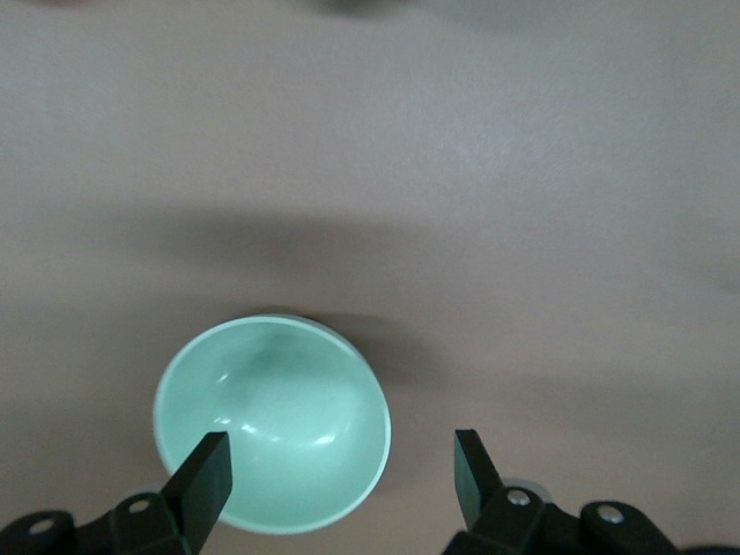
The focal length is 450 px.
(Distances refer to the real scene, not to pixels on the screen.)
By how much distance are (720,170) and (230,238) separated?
11.78 inches

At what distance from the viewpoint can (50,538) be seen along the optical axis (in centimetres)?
9.5

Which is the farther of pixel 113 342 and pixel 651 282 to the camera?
pixel 113 342

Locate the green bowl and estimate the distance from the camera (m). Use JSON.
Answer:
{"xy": [273, 423], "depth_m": 0.301}

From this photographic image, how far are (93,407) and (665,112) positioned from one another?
1.361 ft

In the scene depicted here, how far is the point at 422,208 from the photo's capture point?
0.899ft

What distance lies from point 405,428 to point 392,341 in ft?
0.208

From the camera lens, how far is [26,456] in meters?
0.322

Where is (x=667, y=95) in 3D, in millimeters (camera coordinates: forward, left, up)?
(255, -170, 106)

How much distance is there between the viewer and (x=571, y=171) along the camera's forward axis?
0.266 metres

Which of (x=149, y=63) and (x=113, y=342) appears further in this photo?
(x=113, y=342)

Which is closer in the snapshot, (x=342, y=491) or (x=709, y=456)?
(x=342, y=491)

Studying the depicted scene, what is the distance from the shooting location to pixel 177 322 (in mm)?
296

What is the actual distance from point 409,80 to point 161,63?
0.483 ft

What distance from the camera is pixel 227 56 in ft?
0.854

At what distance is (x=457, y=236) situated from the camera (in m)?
0.277

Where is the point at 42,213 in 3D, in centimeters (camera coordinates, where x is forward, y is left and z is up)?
(28.4, 21.2, 4.2)

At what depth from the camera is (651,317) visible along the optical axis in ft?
0.926
